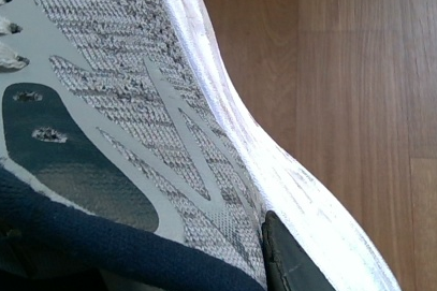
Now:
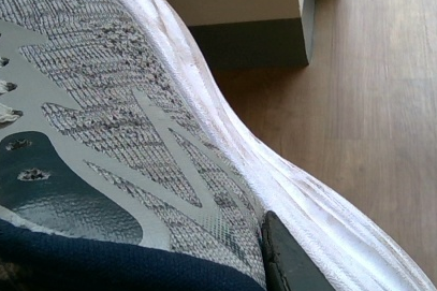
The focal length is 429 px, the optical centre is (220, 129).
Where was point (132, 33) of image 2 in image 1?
moved
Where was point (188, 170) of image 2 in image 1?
moved
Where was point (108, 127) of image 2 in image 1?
moved
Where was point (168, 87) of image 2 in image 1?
moved
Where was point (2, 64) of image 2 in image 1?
moved
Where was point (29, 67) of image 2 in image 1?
moved
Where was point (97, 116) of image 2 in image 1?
moved
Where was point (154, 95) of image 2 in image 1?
moved
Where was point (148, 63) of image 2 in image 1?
moved
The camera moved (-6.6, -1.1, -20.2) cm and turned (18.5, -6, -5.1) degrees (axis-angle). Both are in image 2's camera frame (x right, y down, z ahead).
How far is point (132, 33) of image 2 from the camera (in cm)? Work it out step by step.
Same point in image 1: it moved, so can't triangulate
Estimated depth ≈ 13.0 cm
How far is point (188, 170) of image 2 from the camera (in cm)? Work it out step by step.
Same point in image 1: it moved, so can't triangulate
Estimated depth ≈ 8.6 cm
